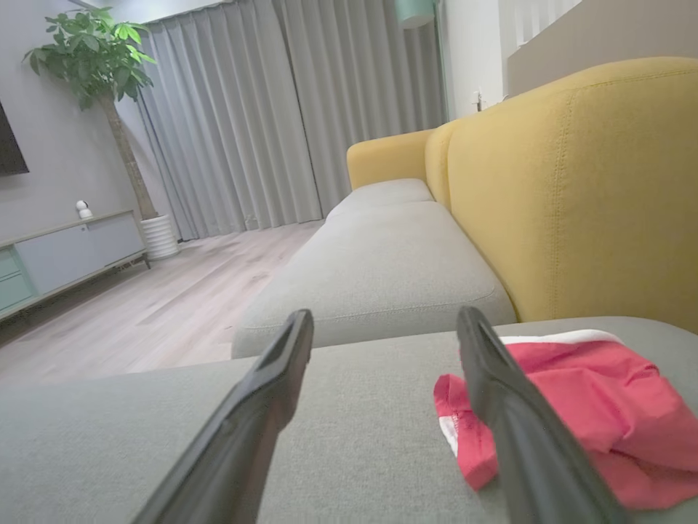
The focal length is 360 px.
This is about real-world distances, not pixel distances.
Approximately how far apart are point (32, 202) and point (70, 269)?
0.63 meters

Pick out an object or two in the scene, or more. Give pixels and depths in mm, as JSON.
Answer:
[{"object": "yellow backrest", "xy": [590, 190], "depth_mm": 484}]

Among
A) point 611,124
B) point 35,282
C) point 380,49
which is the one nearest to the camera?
point 611,124

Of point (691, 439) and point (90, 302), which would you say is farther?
point (90, 302)

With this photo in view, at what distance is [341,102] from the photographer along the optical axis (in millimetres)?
3639

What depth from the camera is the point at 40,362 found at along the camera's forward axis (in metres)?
1.64

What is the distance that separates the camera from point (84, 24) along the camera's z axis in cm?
287.6

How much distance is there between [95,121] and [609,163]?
3885 mm

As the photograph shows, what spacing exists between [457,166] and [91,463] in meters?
1.28

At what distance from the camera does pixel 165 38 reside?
143.70 inches

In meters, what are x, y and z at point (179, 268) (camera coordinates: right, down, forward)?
(-1.331, 0.055, 2.954)

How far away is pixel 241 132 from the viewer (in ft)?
12.56

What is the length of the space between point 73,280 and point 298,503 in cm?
275.3

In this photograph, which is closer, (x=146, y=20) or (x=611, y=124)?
(x=611, y=124)

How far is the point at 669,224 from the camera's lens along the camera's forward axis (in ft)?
1.55

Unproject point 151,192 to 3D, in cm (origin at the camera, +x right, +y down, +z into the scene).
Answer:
(-198.5, -69.3, 383.9)

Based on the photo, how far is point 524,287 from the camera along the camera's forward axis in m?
0.62

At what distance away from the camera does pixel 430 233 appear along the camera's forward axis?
1.01m
